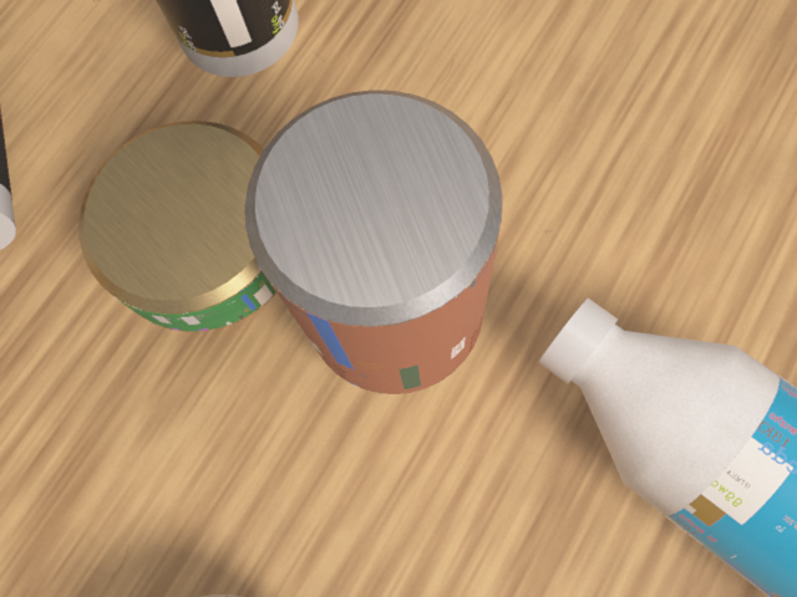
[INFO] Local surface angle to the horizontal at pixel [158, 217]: 0°
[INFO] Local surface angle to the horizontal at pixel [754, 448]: 8°
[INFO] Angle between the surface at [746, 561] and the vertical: 19°
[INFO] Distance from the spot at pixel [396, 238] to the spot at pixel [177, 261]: 119 millimeters
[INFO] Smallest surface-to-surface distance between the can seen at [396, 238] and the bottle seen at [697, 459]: 26 millimeters
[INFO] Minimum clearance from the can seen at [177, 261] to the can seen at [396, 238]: 11 millimeters
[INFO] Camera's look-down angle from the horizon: 72°
